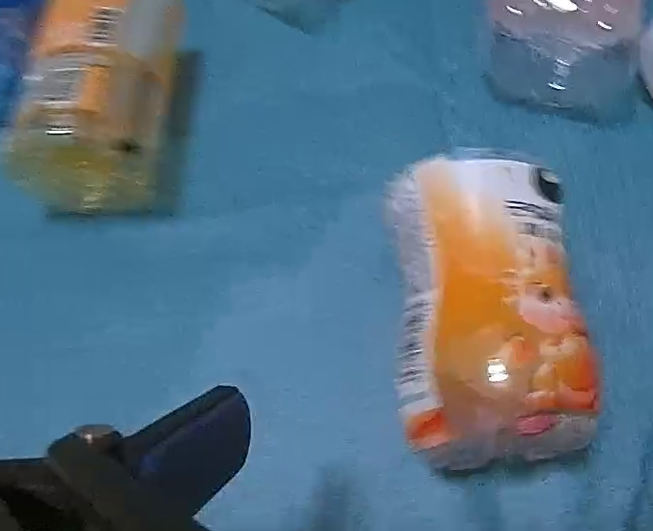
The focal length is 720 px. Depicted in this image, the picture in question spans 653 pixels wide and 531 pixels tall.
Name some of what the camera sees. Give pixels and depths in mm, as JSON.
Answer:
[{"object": "blue cloth", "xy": [301, 254], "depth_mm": 261}, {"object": "orange cup", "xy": [496, 320], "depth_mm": 187}]

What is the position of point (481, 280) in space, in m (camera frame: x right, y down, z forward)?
(0.042, 0.004, 0.193)

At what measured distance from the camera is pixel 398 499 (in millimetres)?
226

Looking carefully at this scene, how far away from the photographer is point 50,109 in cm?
22.7

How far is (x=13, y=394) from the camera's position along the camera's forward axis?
0.254 meters

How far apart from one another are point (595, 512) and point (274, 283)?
13.5 cm

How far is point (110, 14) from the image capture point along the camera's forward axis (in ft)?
0.796

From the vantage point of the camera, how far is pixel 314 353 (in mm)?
247

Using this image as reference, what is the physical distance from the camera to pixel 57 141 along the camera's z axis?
0.753 ft

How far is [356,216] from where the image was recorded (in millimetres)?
264

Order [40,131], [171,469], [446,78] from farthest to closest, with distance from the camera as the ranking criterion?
[446,78], [40,131], [171,469]

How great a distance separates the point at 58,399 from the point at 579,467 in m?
0.185

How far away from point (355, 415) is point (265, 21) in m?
0.171

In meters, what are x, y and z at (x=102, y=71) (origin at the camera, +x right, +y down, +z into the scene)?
(-0.079, -0.064, 0.235)

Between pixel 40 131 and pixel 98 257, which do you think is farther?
pixel 98 257

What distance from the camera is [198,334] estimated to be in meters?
0.254

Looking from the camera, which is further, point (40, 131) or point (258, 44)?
point (258, 44)

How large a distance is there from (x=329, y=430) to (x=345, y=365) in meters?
0.023
